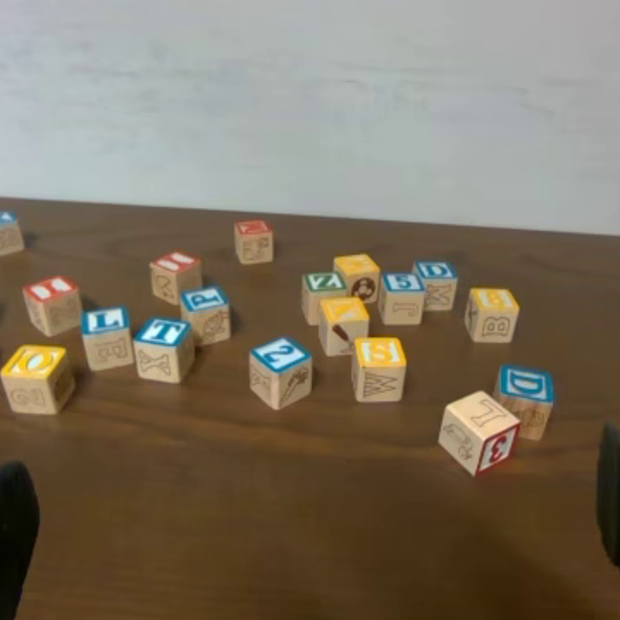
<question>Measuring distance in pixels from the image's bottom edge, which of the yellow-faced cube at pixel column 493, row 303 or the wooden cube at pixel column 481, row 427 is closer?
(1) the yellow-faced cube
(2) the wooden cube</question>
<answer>2</answer>
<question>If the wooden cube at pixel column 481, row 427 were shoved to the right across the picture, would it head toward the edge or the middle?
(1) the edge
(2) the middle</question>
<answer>1</answer>
